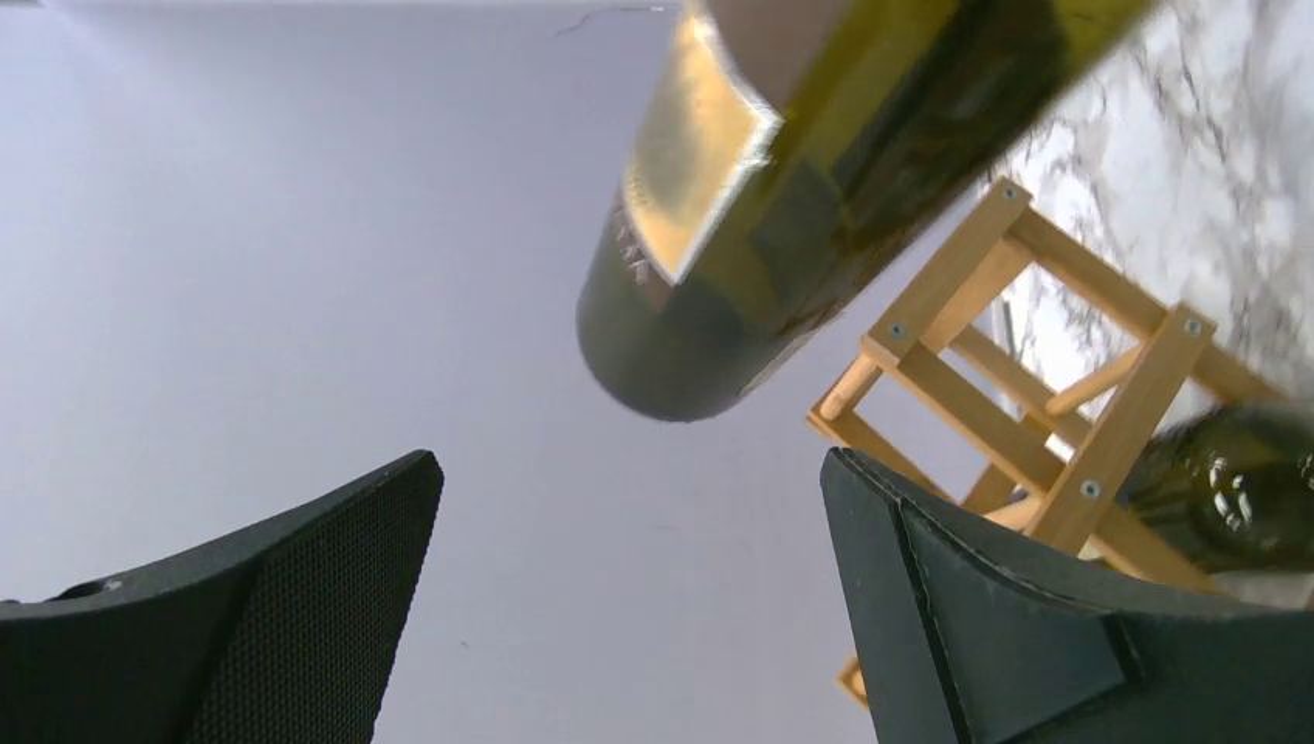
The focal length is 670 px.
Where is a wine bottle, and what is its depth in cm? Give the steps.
Position in the image: (1215, 489)
Opposite edges: (1215, 408), (1215, 572)
Apparent size = 572 - 408 = 164 px
Actual size ≈ 7.1 cm
Depth = focal length · actual size / apparent size = 670 · 7.1 / 164 = 29.0 cm
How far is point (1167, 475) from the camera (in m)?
0.295
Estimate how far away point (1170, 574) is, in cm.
28.3
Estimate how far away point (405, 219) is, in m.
0.641
